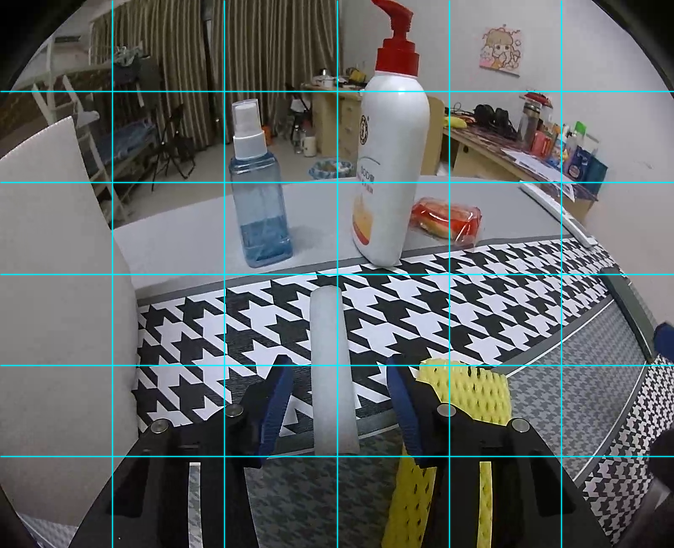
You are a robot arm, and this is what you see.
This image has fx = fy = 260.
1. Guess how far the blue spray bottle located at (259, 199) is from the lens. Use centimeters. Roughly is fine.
17 centimetres
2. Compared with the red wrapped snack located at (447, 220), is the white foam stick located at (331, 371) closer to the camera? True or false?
true
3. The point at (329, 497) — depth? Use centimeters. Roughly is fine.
10 centimetres
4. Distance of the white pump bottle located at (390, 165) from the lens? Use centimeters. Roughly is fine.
15 centimetres
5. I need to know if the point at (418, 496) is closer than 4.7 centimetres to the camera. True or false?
false
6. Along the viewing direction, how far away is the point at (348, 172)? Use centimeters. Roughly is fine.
148 centimetres
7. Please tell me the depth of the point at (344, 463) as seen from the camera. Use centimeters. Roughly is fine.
11 centimetres
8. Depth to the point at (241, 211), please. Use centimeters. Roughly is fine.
17 centimetres
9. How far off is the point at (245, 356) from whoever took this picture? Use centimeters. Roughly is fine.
15 centimetres
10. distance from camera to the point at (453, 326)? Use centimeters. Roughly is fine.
17 centimetres
